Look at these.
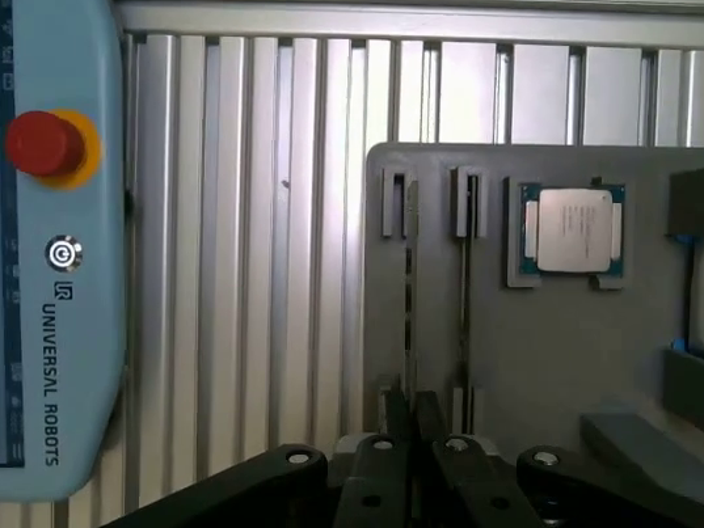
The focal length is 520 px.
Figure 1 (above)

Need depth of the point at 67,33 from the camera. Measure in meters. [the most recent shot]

0.240

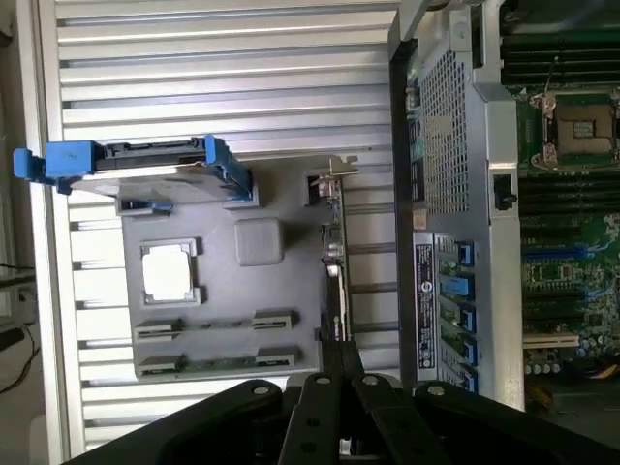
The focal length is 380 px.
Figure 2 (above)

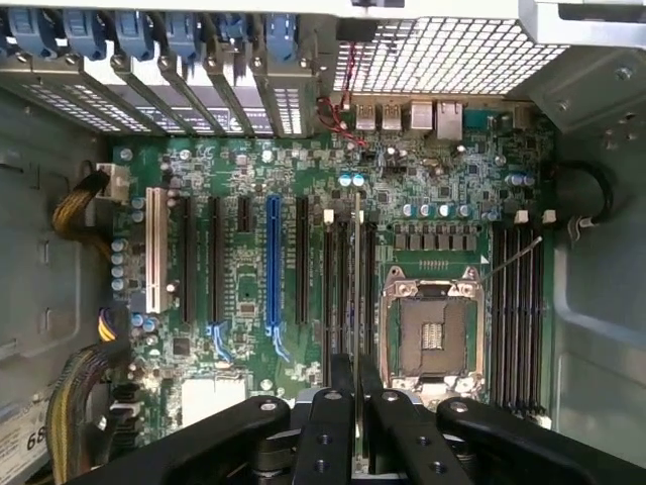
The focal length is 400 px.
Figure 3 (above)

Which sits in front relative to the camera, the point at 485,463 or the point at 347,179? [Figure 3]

point at 485,463

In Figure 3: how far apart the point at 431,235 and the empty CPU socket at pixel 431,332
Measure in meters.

0.071

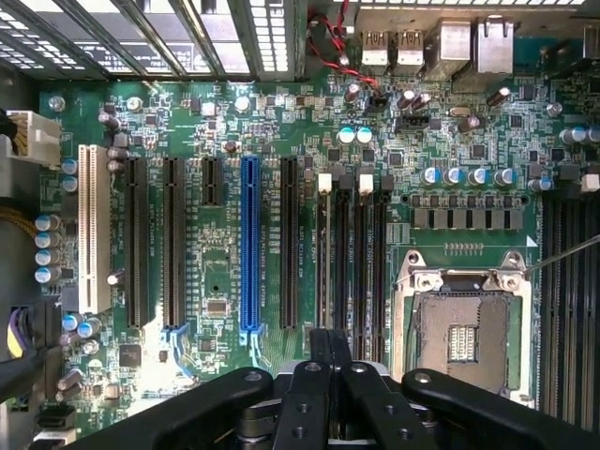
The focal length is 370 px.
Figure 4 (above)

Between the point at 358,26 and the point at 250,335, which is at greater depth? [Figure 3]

point at 250,335

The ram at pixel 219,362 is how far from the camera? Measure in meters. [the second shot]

0.362

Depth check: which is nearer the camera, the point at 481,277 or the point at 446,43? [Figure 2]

point at 481,277

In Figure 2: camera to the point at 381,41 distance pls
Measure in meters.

0.378

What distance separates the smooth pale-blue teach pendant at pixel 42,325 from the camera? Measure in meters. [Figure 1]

0.251

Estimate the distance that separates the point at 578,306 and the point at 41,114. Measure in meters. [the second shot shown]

0.561

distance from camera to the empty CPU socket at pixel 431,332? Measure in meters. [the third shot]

0.290

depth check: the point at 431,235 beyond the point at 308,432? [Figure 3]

yes

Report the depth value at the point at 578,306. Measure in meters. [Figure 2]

0.361

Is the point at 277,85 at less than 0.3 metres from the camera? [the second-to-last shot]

yes

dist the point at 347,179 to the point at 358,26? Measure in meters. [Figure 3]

0.135

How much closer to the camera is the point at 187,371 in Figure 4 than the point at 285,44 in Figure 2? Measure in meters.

0.192

